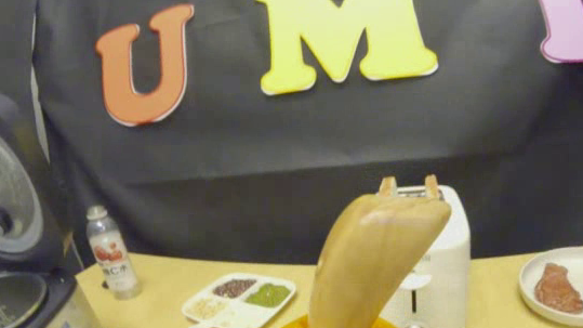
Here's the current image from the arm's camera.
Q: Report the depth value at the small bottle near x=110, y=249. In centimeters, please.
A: About 54.9 cm.
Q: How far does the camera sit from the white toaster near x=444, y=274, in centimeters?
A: About 31.8 cm.
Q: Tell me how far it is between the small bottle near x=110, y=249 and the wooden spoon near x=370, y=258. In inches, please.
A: About 23.3 in.
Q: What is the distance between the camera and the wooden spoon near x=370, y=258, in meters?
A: About 0.091 m.
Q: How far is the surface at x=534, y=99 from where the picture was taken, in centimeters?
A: About 52.9 cm.
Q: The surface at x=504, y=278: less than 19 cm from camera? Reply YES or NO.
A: NO.
